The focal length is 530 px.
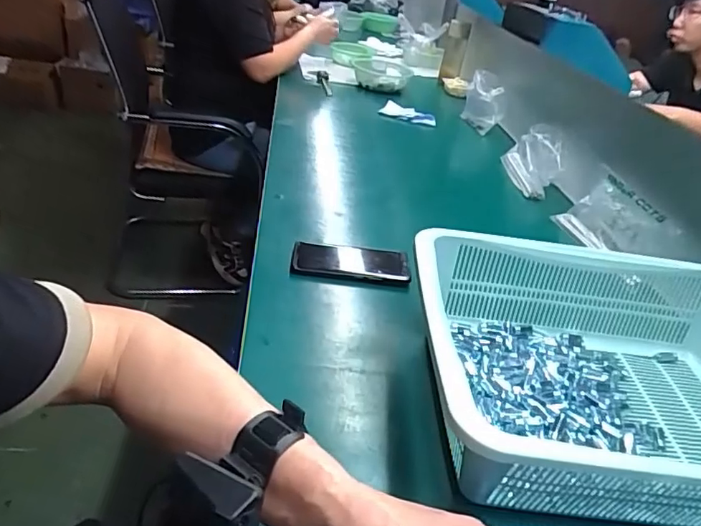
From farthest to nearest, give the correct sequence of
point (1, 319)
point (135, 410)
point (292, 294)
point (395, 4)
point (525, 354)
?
point (395, 4) > point (292, 294) > point (525, 354) > point (135, 410) > point (1, 319)

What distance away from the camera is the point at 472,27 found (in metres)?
1.63

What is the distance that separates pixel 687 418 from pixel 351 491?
18.13 inches

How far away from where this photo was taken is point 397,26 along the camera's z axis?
223.3 centimetres

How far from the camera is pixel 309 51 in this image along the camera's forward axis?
5.562 ft

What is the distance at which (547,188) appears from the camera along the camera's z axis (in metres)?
1.06

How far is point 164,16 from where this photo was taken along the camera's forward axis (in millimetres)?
2046

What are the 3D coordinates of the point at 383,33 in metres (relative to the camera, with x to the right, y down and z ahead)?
(0.137, -0.964, 2.231)

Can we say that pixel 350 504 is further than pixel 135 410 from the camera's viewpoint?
No

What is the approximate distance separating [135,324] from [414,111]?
1.12 m

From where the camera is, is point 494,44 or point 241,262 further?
point 241,262

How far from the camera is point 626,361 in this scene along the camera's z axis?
649 millimetres

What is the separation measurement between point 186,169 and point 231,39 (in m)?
0.49

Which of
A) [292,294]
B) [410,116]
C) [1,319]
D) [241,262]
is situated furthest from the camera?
[241,262]

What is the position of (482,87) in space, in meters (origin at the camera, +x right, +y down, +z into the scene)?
(0.330, -0.441, 1.332)

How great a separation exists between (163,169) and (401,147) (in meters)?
0.71

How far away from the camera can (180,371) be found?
15.77 inches

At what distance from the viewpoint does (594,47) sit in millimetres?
1404

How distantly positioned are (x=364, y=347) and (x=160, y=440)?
0.27 m

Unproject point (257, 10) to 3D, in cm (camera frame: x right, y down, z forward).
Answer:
(-24.4, -66.4, 139.7)

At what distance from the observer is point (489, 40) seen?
1519 mm

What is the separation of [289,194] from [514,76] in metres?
0.83

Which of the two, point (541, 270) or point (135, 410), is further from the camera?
point (541, 270)
